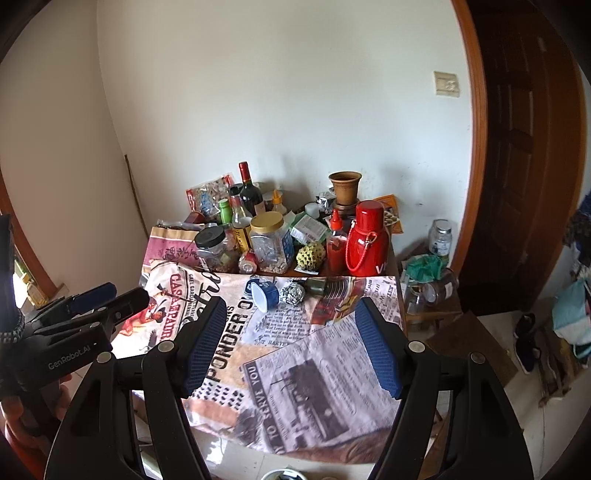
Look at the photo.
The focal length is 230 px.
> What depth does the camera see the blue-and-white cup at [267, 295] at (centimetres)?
50.3 centimetres
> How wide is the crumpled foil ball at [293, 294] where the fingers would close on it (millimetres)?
61 millimetres
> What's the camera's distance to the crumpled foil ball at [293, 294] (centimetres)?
51.4 centimetres
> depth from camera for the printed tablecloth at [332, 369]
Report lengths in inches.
14.6 inches
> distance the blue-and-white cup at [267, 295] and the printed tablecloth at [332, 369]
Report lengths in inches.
8.6 inches
